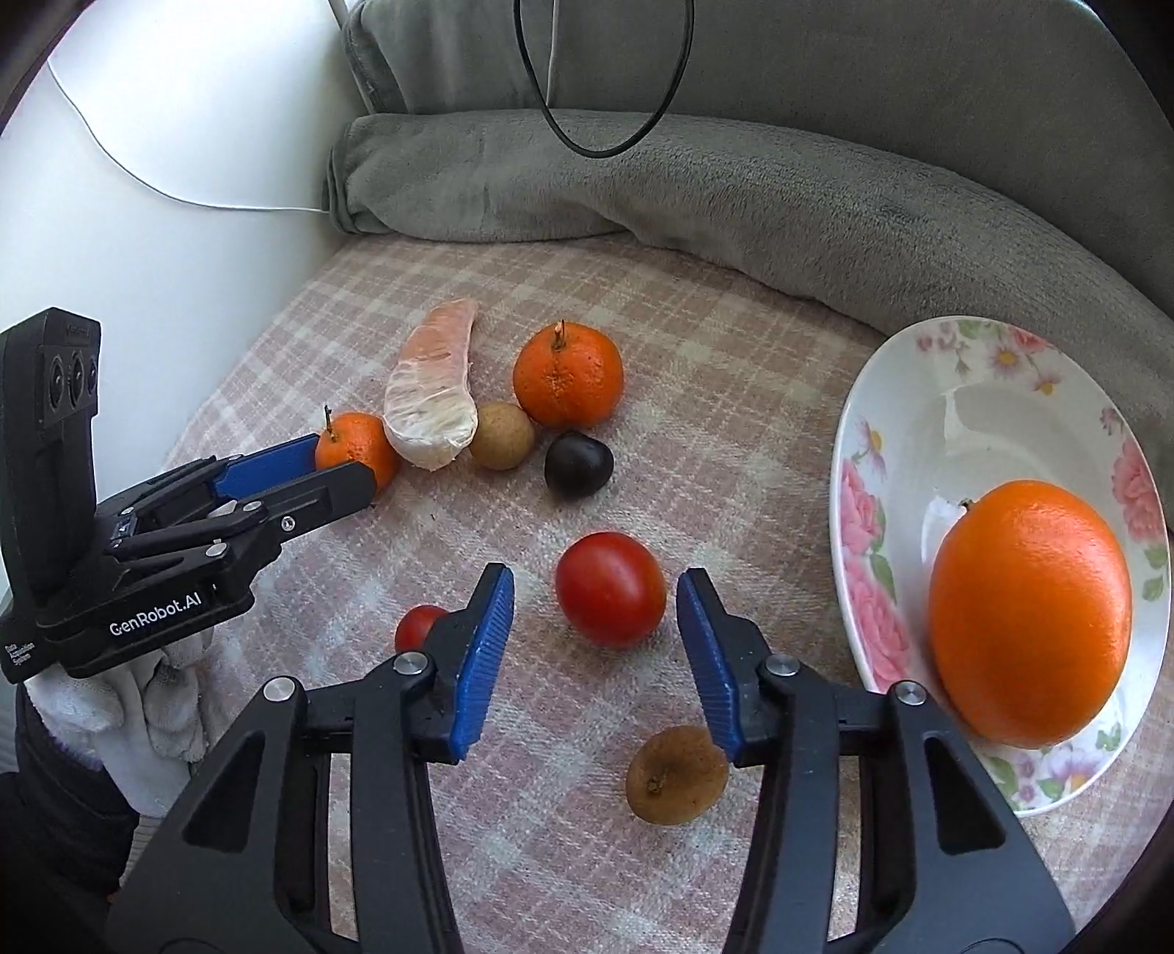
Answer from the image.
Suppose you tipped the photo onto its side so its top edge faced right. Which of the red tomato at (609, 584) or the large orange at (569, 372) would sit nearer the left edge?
The red tomato
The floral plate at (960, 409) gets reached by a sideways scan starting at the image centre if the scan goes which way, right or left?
Right
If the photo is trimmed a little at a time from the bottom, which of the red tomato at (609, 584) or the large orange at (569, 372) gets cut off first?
The red tomato
